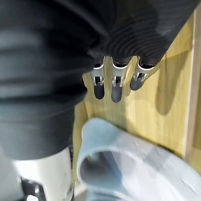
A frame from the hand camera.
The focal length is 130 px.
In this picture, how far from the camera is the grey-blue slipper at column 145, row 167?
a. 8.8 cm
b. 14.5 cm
b

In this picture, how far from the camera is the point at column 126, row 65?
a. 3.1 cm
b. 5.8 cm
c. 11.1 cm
c

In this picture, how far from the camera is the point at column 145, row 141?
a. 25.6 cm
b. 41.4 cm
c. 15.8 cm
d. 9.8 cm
c

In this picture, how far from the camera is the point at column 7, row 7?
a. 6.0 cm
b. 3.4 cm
b

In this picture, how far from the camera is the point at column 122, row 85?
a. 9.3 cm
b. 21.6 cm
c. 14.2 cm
c

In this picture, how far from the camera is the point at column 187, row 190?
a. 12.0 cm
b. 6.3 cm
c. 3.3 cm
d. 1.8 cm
a

